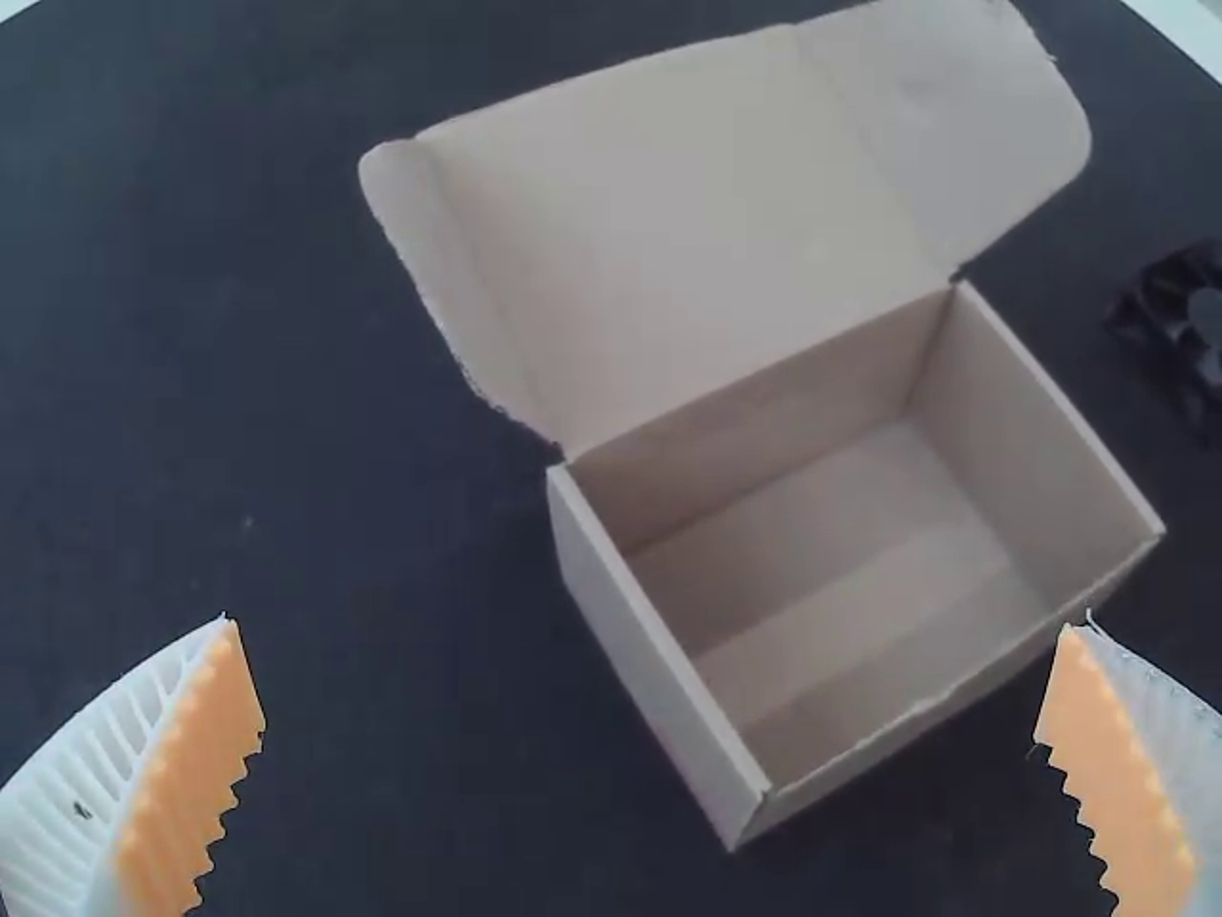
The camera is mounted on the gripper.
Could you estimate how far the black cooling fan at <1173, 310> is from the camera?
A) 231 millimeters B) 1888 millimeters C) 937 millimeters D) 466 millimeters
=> D
